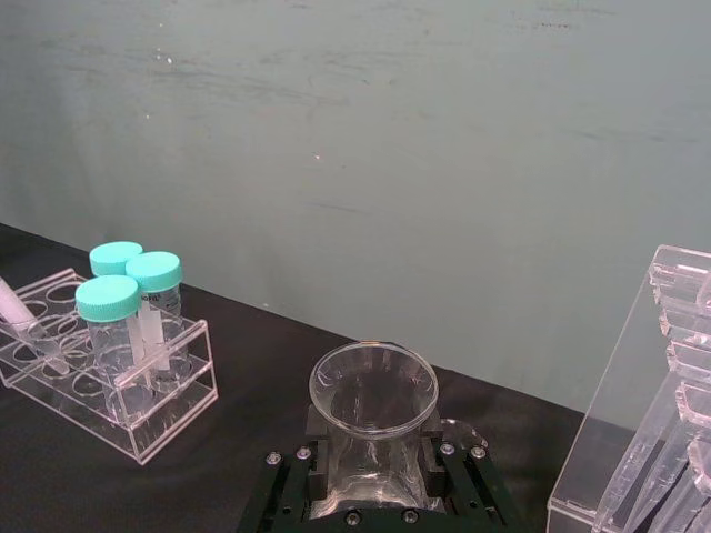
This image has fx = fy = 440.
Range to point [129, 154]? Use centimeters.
97.1 centimeters.
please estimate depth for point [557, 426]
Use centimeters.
33.7 centimeters.
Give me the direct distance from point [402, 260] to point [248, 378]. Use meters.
0.469 meters.
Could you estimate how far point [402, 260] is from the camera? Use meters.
0.793 meters.
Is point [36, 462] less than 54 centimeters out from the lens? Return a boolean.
True
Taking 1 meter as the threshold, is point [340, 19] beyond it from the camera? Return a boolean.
False
